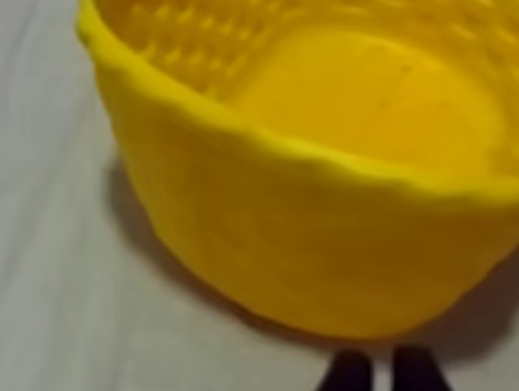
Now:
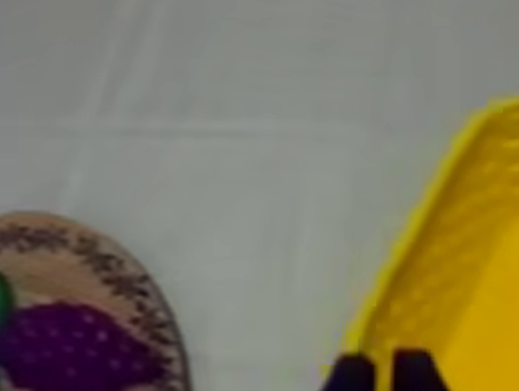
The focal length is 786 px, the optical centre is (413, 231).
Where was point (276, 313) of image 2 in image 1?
[8, 94]
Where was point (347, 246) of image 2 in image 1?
hidden
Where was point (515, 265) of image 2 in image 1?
[303, 68]
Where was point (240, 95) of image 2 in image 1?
out of view
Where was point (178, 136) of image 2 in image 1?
out of view
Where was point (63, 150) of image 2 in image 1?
out of view
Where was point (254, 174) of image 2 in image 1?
out of view
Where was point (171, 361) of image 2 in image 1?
out of view
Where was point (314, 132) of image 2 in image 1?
out of view
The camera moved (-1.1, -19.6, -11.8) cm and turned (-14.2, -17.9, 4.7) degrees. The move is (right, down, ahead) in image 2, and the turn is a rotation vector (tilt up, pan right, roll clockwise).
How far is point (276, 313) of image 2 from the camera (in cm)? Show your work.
Same point in image 1: (8, 94)
Lens distortion: too large to triangulate
Estimated depth ≈ 48.5 cm
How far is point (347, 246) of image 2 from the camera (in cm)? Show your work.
Same point in image 1: hidden, so can't triangulate
Estimated depth ≈ 49.9 cm
